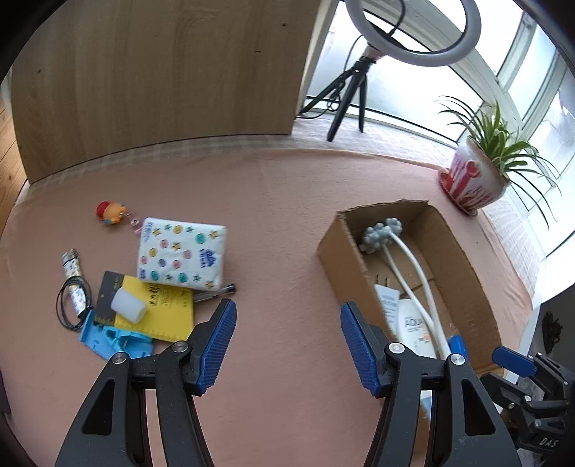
1. Depth estimate for pixel <437, 108>, please. Measure in cm.
57 cm
2. At what distance from the camera does the tissue pack @ <181, 253> appear? Measure in cm.
16 cm
3. Looking at this photo, what's the depth of pixel <321, 351>? Measure in cm.
19 cm
4. ok so pixel <144, 148> and pixel <109, 180>, which one is further away from the camera in this shot
Pixel <144, 148>
5. Need the closer of pixel <396, 150> and pixel <265, 74> to the camera.
Pixel <265, 74>
6. Estimate the distance between the camera and pixel <119, 150>. Measure in cm.
26 cm
7. How much distance lies between pixel <109, 180> and the tissue pack @ <181, 253>, point to point? Measure in cm.
21 cm
